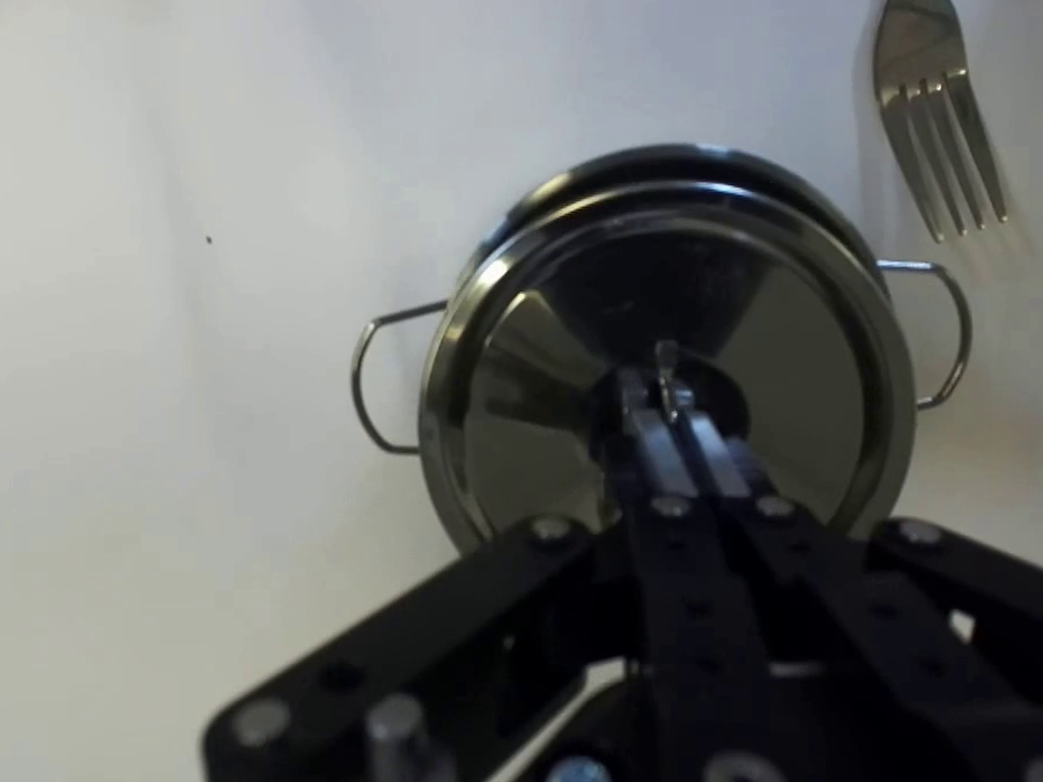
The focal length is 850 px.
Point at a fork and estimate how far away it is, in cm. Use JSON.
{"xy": [932, 89], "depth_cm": 22.2}
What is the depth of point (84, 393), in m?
0.248
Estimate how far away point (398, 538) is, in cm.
26.0
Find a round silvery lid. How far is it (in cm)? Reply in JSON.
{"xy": [800, 389], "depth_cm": 18.2}
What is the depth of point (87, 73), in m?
0.225
